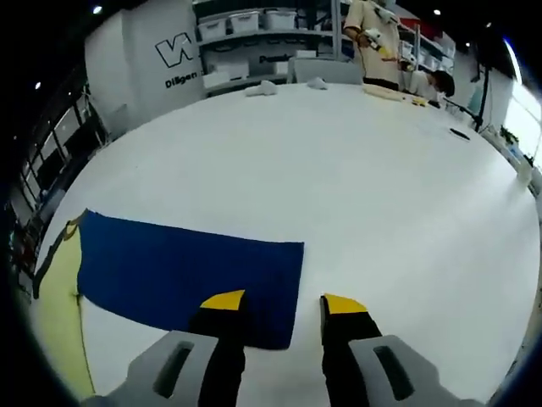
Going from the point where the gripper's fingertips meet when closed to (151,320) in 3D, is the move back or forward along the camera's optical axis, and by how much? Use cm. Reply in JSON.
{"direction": "back", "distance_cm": 2.3}

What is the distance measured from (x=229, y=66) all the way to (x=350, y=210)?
2.141 metres

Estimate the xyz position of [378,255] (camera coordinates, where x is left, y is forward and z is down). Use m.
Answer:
(-0.086, 0.137, 0.038)

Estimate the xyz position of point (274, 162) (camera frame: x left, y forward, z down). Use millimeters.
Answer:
(8, 240, -69)

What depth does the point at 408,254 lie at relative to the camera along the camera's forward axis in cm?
13.3

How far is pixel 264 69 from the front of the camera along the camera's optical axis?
1.822 m

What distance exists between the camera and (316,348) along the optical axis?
9.5 cm

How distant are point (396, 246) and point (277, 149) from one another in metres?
0.211

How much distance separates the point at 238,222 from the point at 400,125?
1.457 feet

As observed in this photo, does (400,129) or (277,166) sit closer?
(277,166)

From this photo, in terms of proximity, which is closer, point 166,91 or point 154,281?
point 154,281

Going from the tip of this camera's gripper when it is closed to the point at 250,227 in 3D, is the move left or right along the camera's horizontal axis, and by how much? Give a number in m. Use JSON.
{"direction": "left", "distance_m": 0.041}

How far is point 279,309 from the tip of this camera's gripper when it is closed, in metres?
0.023

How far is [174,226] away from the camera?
0.579 feet

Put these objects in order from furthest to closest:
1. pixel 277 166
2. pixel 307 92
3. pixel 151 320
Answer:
pixel 307 92 > pixel 277 166 > pixel 151 320

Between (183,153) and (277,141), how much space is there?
0.183m

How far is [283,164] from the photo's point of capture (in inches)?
9.21

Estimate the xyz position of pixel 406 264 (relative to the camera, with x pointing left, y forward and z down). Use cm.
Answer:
(-11.2, 12.7, 4.6)

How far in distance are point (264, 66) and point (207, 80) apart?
93.2 centimetres

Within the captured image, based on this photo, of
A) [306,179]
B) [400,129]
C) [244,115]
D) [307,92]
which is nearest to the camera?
[306,179]

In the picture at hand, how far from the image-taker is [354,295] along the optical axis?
118mm

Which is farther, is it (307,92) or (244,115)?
(307,92)

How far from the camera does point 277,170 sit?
0.226m

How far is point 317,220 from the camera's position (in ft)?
0.554

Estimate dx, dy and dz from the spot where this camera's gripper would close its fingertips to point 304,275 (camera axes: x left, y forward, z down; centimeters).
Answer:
(-0.7, 0.6, -0.6)

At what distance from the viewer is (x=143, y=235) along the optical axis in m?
0.166
